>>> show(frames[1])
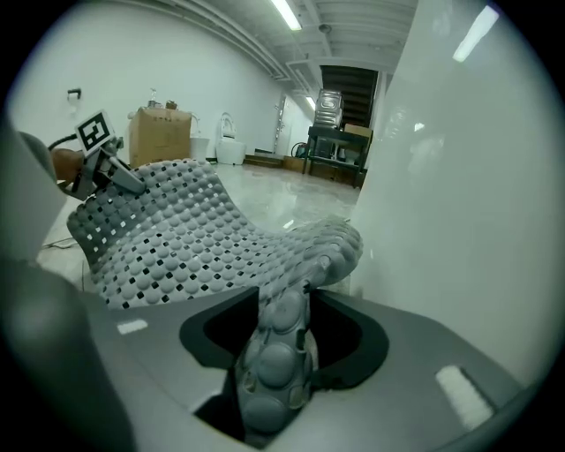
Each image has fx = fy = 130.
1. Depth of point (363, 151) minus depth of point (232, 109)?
-0.31 m
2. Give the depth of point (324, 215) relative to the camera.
0.59 m
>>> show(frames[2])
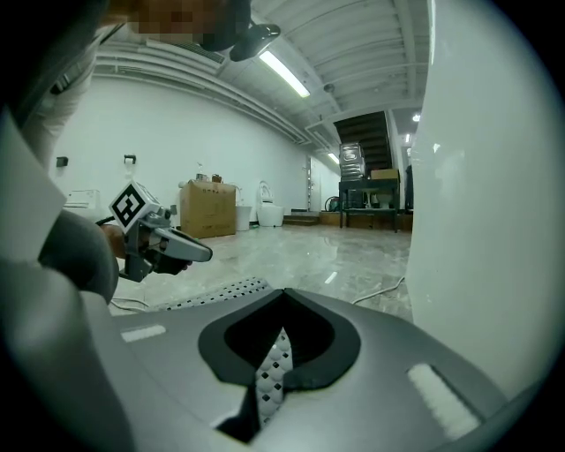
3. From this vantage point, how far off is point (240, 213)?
1.89 m
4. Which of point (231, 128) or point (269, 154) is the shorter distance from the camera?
point (231, 128)
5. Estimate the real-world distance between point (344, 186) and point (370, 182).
0.44 m
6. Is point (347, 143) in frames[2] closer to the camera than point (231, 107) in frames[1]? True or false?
false
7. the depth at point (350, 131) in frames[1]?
2.00 m
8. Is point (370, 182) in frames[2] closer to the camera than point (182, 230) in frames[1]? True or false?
false
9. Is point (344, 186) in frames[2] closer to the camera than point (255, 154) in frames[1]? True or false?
true
